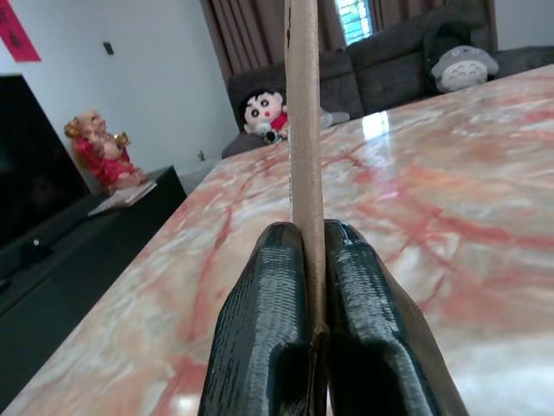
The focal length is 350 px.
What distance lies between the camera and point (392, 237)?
0.35 m

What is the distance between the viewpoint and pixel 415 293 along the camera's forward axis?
27.5cm

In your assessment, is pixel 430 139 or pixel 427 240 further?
pixel 430 139

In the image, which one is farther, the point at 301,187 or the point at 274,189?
the point at 274,189

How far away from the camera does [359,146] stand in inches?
26.13

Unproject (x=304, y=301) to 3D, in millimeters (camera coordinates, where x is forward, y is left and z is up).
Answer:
(61, -4, -16)

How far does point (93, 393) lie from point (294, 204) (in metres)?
0.29

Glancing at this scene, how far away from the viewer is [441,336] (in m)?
0.23

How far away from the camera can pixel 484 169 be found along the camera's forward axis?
1.396 ft

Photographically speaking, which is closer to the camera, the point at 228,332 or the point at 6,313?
the point at 228,332

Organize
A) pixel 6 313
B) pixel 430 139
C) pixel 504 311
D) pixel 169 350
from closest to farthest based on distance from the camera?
pixel 504 311 < pixel 169 350 < pixel 430 139 < pixel 6 313

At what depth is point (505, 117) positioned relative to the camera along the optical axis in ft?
1.85

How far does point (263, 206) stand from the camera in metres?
0.54

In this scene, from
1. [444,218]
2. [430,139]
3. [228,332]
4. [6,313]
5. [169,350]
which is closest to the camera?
[228,332]

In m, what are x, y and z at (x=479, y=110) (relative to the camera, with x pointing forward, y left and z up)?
(0.637, -0.363, 0.174)

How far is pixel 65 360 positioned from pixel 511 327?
38.3cm

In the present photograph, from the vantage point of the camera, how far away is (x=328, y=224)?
8.4 cm

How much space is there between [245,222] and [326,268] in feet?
1.43

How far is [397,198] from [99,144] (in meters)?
1.48

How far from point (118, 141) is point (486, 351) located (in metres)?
1.72

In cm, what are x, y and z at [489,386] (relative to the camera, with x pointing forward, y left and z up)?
(19.3, -11.5, -10.0)

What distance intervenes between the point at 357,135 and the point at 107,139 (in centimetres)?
129.2

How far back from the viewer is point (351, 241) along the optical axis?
75 millimetres
